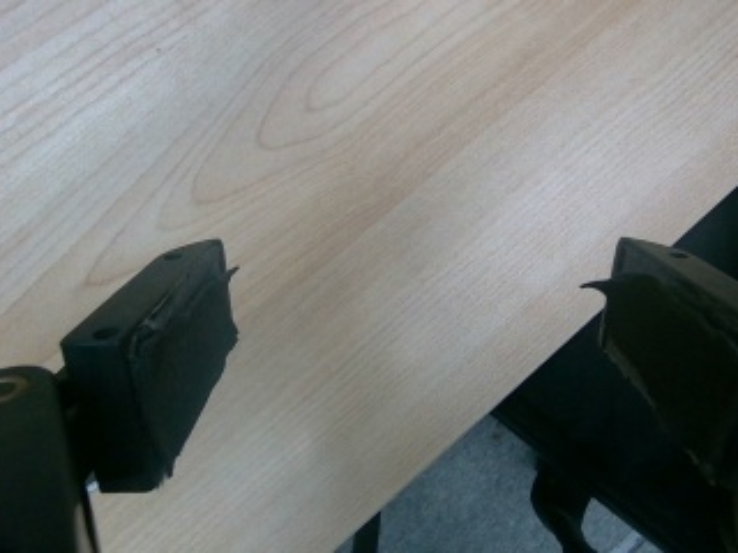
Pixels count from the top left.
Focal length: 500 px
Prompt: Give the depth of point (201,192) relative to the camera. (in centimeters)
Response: Close to 17.5 cm.

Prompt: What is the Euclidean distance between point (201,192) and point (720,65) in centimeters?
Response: Approximately 20.9 cm.

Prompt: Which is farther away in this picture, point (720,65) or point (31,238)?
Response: Point (720,65) sits farther back.

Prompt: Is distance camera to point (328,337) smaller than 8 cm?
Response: No

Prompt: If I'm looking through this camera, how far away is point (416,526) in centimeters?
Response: Point (416,526) sits about 84.4 cm away.

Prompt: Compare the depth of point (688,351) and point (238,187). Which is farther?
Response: Point (238,187), it's more distant.

